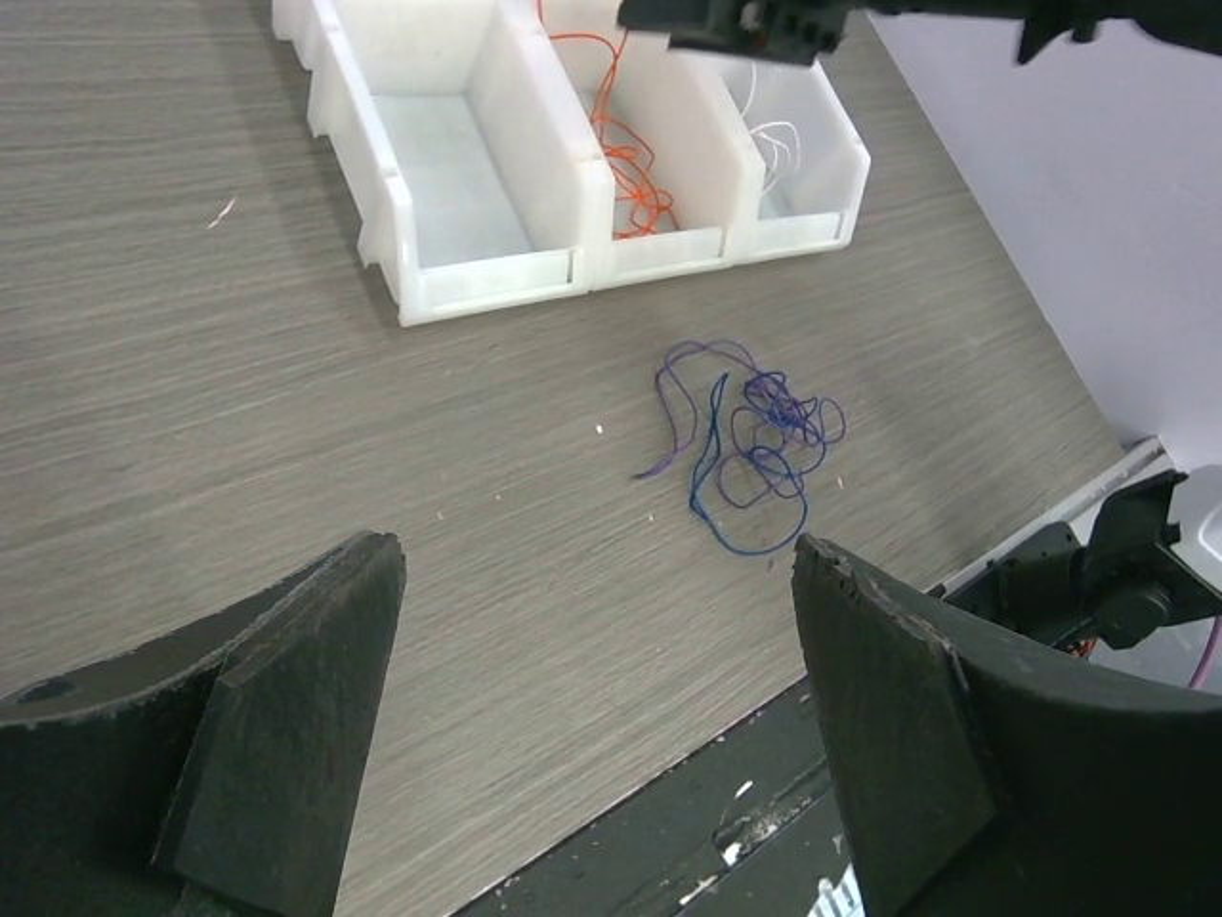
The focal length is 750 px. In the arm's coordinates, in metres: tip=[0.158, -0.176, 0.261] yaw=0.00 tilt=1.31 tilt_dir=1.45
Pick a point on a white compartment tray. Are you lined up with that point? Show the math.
White compartment tray: pixel (451, 104)
Where the gripper would land if lowered vertically: (385, 689)
Error right in the picture ≈ -0.003 m
Error up in the picture ≈ 0.368 m
Picture right, in the arm's axes = (cos(yaw), sin(yaw)) = (cos(0.00), sin(0.00)) = (1.000, 0.000)
Picture up, in the arm's axes = (-sin(yaw), cos(yaw)) = (0.000, 1.000)
Move = error right * picture right + error up * picture up = -0.003 * (1.000, 0.000) + 0.368 * (0.000, 1.000) = (-0.003, 0.368) m
Target = tip + move = (0.158, -0.176) + (-0.003, 0.368) = (0.155, 0.192) m
Length of the move = sqrt((-0.003)^2 + 0.368^2) = 0.368 m
Lined up (within 0.02 m)? 0.368 >= 0.02, so no
